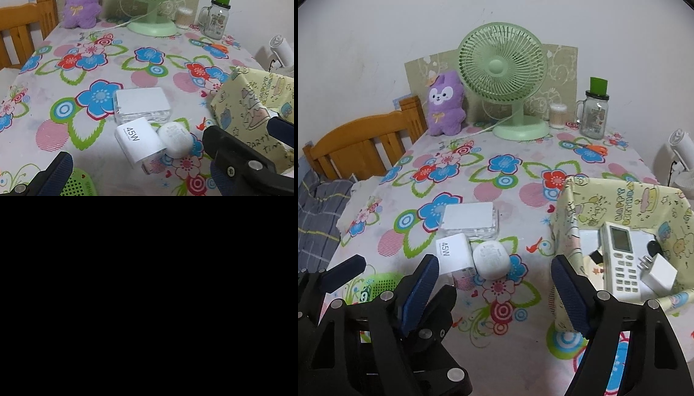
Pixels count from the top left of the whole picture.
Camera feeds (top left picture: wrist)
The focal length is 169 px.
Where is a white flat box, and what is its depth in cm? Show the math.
Pixel: (142, 102)
Opposite edges: (114, 107), (169, 104)
Span in pixels = √((169 - 114)² + (107 - 104)²) = 55 px
Actual span ≈ 8.3 cm
Distance = focal length · actual span / span in pixels = 169 · 8.3 / 55 = 25.5 cm
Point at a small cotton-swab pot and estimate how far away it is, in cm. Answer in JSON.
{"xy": [183, 17], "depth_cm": 54.0}
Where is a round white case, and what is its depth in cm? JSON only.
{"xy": [175, 138], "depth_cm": 22.0}
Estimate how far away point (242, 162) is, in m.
0.064
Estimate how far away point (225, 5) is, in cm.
44.4
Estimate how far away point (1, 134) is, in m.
0.209
